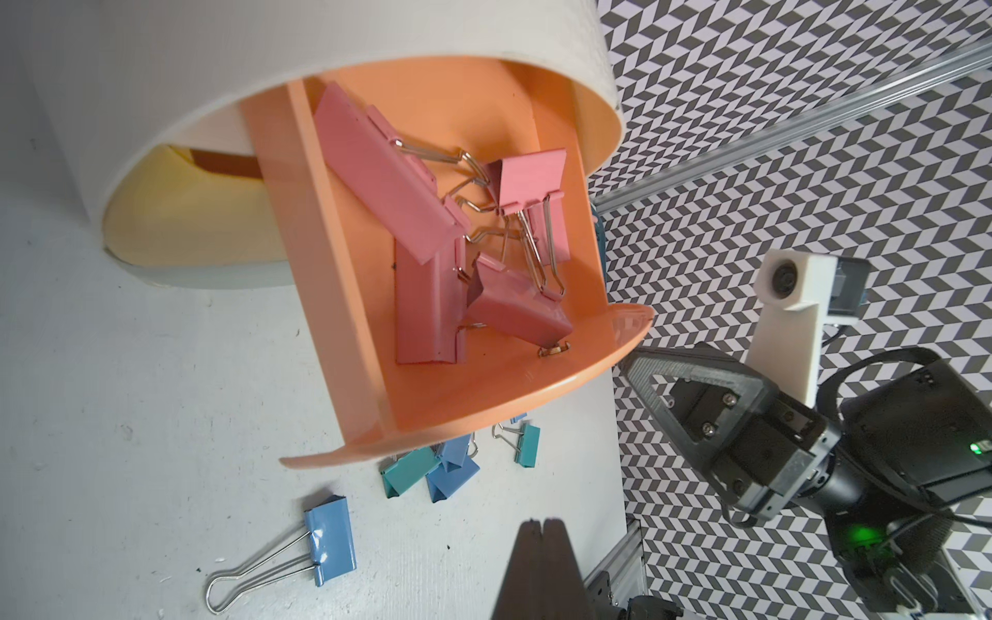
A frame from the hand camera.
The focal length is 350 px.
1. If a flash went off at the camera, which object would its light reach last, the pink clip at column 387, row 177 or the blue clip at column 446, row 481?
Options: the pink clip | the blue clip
the blue clip
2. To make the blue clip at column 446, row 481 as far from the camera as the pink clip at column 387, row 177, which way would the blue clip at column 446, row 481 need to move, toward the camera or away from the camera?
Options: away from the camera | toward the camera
toward the camera
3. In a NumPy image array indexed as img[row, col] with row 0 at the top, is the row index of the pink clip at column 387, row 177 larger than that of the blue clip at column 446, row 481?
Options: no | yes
no
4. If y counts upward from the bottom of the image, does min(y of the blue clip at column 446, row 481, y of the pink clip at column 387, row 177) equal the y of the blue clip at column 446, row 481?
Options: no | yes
yes
